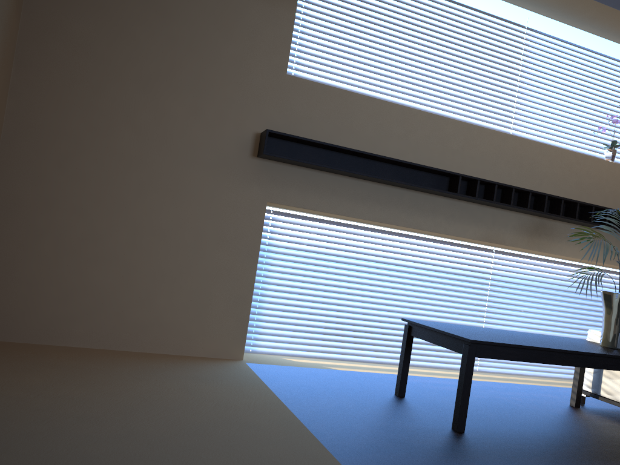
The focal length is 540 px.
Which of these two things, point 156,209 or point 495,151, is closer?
point 156,209

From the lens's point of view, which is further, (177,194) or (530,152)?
(530,152)

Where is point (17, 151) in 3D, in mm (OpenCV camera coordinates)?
(-2201, -716, 4044)

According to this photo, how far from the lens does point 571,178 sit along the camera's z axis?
5.83 meters

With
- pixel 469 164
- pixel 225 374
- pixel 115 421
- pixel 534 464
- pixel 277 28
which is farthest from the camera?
pixel 469 164

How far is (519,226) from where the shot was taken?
562 centimetres

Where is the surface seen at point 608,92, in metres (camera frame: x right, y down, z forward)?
(3.57, -1.84, 6.43)

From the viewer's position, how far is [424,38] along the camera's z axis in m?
5.57

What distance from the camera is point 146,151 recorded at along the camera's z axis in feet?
14.3

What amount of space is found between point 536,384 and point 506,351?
2.46 metres

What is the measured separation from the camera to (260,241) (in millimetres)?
4691

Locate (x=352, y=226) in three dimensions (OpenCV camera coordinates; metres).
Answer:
(0.42, -0.21, 5.37)

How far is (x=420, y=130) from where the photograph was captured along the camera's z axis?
519cm

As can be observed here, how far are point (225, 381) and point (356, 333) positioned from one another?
1917 mm

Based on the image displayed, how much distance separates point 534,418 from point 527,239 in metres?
2.13

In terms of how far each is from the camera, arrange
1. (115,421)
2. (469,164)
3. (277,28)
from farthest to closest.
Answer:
(469,164) > (277,28) > (115,421)

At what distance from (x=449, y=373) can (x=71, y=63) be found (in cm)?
448

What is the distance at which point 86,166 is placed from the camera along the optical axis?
166 inches

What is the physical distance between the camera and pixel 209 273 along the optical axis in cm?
455

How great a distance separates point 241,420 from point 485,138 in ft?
12.6

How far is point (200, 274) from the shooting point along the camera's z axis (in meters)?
4.53

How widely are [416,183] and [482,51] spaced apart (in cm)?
185

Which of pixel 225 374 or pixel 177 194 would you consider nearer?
pixel 225 374
